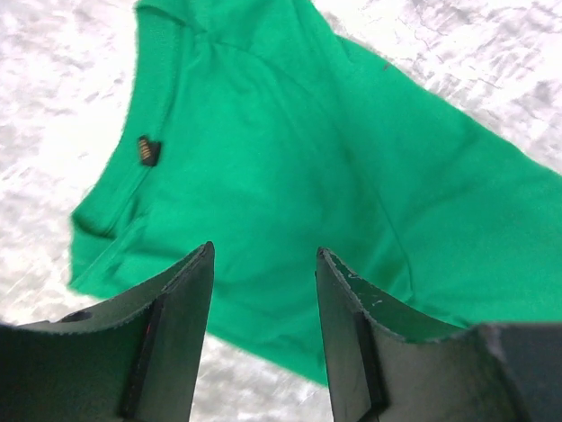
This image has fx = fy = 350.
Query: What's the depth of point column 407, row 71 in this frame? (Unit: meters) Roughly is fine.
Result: 0.21
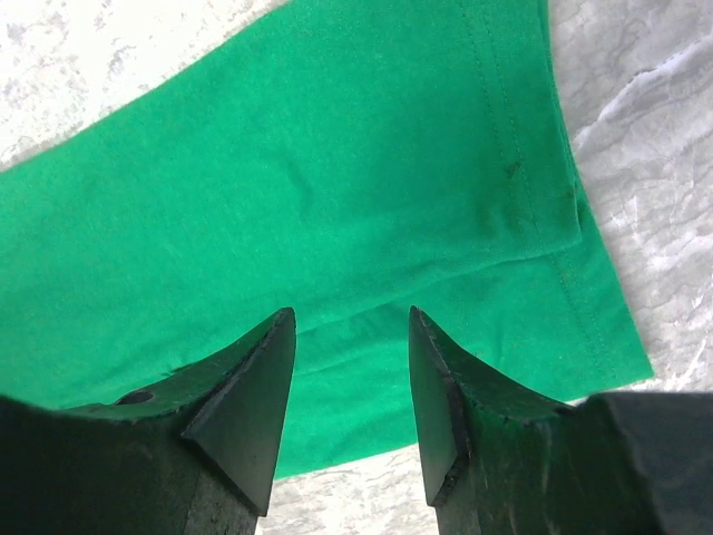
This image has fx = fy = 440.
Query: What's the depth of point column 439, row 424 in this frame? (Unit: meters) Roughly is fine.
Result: 0.08
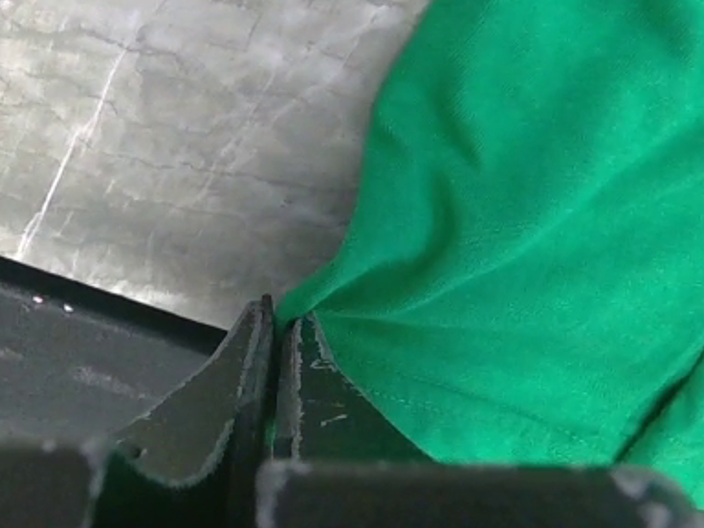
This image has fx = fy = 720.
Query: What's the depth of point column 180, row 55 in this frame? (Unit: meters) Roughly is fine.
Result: 0.13
